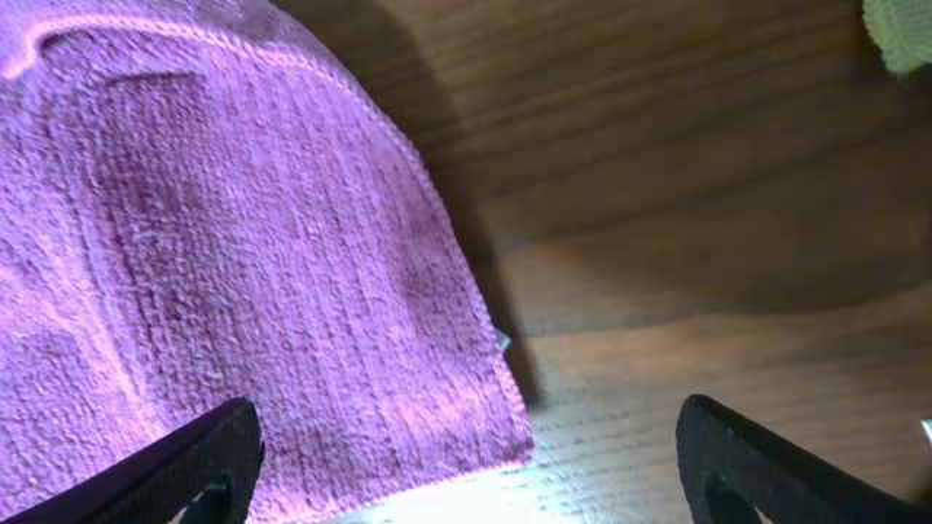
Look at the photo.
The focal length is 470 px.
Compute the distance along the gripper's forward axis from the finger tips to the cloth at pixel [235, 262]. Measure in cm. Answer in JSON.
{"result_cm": 5.8}
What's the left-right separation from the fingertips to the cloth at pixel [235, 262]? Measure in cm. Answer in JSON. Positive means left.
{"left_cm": 7.0}
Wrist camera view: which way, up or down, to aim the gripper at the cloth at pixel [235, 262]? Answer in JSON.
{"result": "up"}
